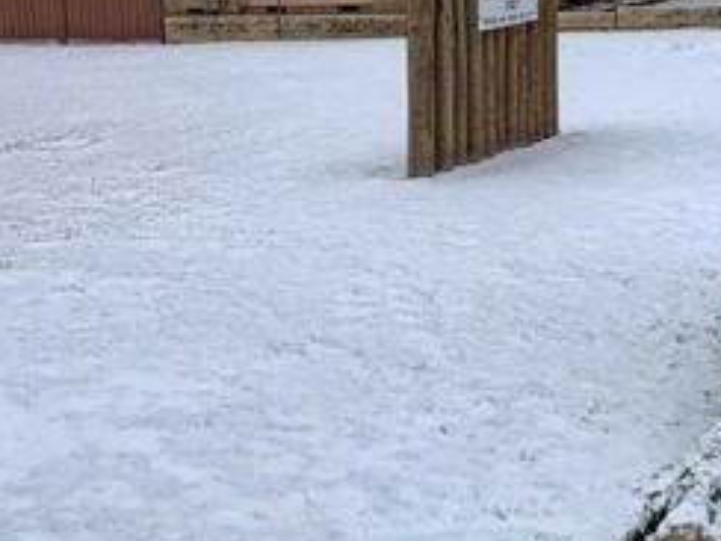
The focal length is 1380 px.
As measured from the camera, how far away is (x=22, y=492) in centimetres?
471

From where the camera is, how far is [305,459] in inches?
198

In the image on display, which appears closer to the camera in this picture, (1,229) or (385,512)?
(385,512)

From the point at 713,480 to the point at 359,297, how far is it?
2.93 metres

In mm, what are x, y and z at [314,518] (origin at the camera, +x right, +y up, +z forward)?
(-155, -802, 4568)

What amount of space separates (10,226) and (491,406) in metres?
4.36

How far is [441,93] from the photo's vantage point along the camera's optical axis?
9989 millimetres

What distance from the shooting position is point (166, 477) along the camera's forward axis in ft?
15.9

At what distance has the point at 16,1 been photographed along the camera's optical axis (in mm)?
22882

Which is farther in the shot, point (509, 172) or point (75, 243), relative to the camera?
point (509, 172)

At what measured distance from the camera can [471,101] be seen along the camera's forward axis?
10.3 meters

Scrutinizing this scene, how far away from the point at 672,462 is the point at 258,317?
7.47 ft

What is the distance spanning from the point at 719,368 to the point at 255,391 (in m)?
1.91

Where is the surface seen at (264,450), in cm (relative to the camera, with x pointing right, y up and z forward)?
(-35, -66, 510)

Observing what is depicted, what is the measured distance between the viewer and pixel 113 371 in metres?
5.91

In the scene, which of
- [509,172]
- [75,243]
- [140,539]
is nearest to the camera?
[140,539]

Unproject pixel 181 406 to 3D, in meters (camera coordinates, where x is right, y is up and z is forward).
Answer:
(-0.71, -0.54, 5.51)

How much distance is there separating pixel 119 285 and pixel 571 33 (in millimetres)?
13987

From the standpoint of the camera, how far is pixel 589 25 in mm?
20437

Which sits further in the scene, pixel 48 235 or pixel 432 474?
pixel 48 235

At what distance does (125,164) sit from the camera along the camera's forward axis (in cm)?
1105

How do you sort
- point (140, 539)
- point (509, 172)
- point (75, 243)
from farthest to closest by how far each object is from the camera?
1. point (509, 172)
2. point (75, 243)
3. point (140, 539)

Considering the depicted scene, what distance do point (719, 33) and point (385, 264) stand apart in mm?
12744
